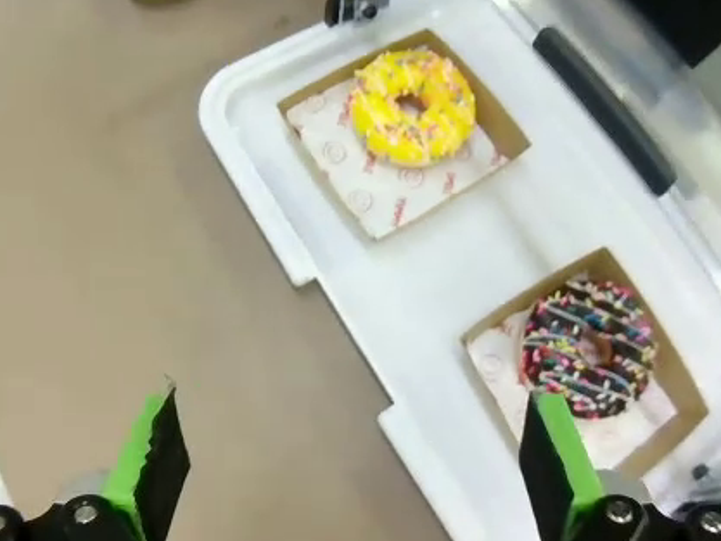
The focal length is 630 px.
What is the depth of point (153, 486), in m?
0.12
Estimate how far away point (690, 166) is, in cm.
27.2
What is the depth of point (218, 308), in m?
0.43
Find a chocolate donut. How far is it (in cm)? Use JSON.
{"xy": [590, 346], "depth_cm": 39.0}
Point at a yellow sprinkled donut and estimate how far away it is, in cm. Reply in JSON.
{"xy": [421, 135], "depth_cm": 44.2}
